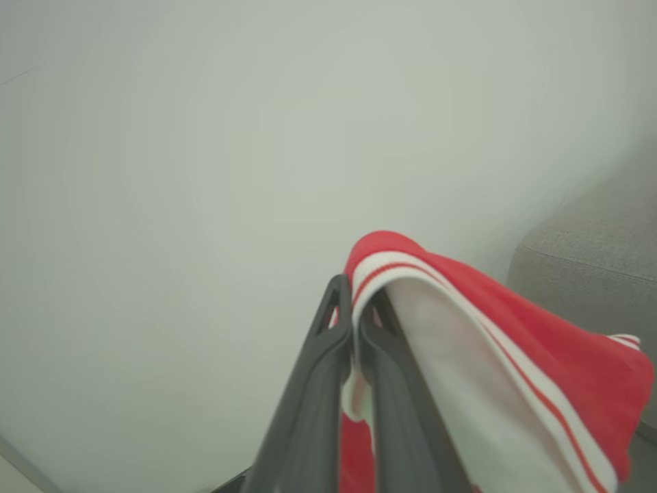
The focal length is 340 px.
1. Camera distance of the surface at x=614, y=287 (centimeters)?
Estimated at 41 cm.
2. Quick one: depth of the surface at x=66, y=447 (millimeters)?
Close to 644 mm.
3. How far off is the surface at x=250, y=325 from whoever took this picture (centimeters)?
Looks like 70 cm.
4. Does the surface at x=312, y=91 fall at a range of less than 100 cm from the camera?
Yes.
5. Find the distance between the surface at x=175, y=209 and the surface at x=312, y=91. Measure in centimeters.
Around 32 cm.
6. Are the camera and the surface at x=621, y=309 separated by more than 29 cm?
Yes.
